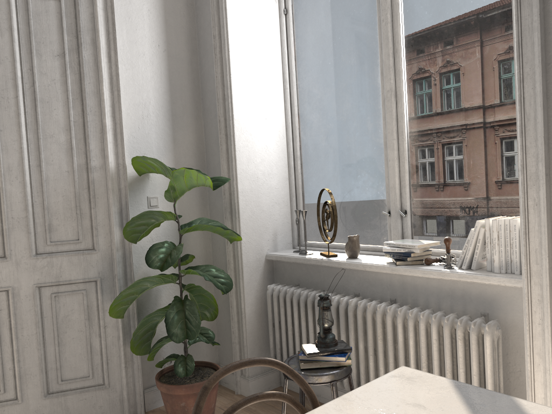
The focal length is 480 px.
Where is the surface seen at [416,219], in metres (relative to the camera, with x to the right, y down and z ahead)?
(0.80, 0.05, 2.73)

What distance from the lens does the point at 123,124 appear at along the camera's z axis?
9.73 feet

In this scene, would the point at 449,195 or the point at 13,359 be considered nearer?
the point at 449,195

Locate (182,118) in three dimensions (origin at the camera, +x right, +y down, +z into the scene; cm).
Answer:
(-65, -64, 330)

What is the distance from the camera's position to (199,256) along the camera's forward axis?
3381 mm

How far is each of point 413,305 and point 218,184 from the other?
4.02 ft

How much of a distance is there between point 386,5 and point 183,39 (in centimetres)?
140

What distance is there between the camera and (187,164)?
131 inches

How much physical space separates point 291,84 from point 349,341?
1803 mm

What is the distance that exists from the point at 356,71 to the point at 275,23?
78 cm

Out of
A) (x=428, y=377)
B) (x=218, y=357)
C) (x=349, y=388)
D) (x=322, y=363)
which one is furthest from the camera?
(x=218, y=357)

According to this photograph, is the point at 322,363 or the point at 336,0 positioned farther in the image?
the point at 336,0

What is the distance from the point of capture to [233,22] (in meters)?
3.14

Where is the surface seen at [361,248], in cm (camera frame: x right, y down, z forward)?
(54, 23, 302)

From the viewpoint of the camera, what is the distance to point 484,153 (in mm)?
2410

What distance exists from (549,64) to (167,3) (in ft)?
8.05

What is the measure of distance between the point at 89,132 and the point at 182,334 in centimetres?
135

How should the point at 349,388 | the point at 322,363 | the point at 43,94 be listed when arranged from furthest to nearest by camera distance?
the point at 43,94, the point at 349,388, the point at 322,363

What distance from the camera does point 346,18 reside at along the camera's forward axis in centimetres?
300

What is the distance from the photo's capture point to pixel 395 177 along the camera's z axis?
9.06 ft

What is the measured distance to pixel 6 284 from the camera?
9.21 feet

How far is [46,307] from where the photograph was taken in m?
2.89

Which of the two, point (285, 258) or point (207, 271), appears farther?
point (285, 258)
